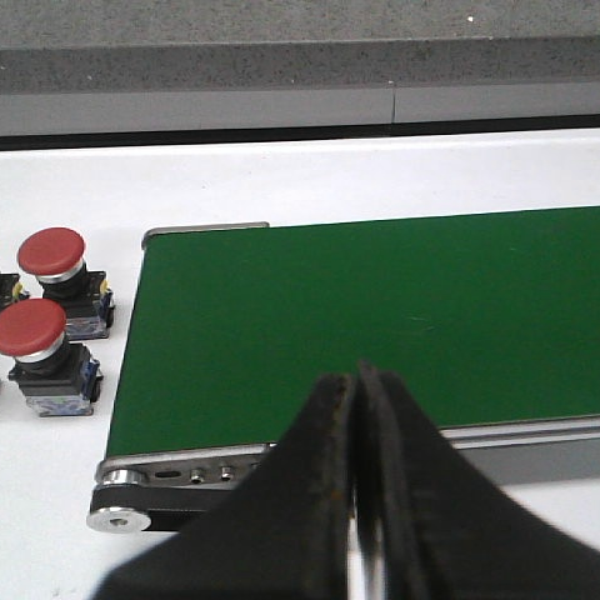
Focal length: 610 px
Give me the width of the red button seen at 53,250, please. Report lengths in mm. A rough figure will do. 37 millimeters.
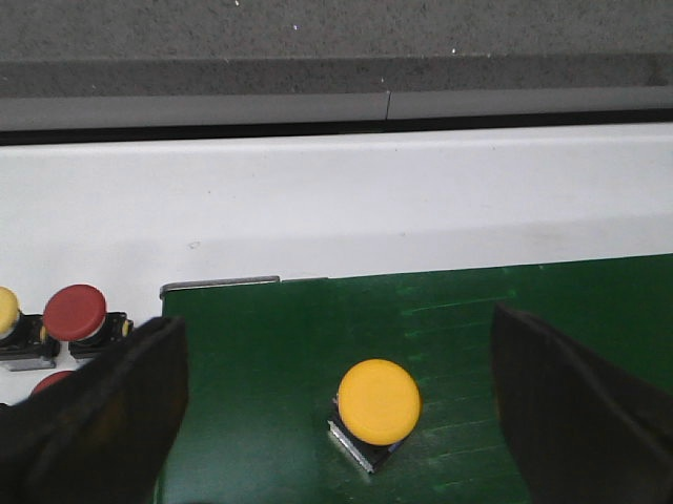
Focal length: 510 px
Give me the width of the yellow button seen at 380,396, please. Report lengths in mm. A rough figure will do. 39 millimeters.
